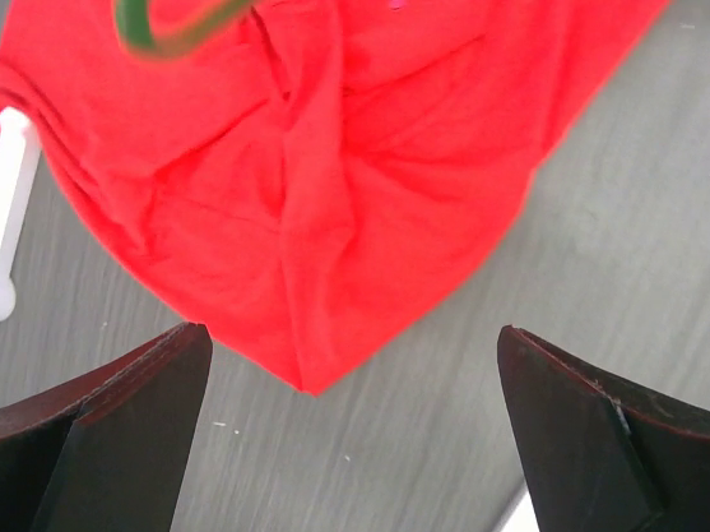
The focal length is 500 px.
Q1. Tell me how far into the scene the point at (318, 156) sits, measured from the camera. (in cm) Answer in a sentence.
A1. I'd estimate 35.1 centimetres.

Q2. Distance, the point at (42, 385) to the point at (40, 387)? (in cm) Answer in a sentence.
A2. That's roughly 0.4 centimetres.

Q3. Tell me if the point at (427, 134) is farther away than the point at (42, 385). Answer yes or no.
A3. No.

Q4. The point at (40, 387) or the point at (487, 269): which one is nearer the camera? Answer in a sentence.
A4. The point at (487, 269) is closer to the camera.

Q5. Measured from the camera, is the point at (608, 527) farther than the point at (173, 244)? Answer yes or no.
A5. No.

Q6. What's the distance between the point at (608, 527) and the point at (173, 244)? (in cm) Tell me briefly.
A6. About 40.4 centimetres apart.

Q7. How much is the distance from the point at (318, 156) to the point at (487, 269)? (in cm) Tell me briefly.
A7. Somewhere around 14.3 centimetres.

